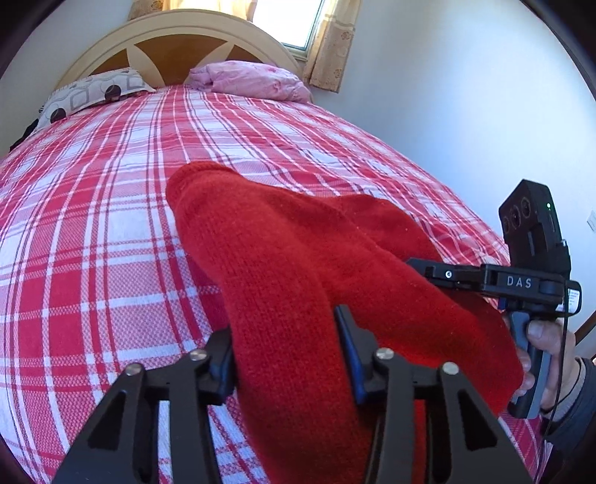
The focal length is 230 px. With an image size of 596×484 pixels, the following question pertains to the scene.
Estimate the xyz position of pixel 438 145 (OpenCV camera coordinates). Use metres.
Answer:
(0.981, -0.725, 1.160)

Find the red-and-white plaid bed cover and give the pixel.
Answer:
[93,223]

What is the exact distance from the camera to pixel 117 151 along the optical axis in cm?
26.8

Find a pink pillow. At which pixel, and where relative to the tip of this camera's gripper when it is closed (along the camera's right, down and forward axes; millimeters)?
(253, 80), offset (-172, -826, 675)

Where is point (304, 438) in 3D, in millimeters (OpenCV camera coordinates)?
(5, 66, 62)

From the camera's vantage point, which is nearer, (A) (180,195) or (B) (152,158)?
(A) (180,195)

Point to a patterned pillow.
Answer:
(89, 93)

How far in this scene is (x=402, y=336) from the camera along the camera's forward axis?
116mm

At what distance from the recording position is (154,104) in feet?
1.744

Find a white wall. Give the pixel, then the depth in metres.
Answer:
[447, 112], 1.027 metres

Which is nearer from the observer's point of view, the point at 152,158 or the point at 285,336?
the point at 285,336

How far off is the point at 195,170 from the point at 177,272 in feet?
0.266

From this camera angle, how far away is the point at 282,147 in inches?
15.23

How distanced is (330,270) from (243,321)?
2.51 inches

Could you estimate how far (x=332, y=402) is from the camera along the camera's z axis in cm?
6.9

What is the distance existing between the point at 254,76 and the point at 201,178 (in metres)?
1.016

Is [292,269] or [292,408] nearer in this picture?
[292,408]

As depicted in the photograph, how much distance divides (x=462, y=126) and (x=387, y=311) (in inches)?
62.41

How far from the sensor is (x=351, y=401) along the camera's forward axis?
0.069m

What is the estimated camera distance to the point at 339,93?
4.820ft

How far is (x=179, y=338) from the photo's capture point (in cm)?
12.3

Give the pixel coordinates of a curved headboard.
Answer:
(179, 41)

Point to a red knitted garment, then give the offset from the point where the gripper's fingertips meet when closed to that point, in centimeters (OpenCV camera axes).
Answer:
[279, 242], offset (-0.5, -4.0, -2.0)
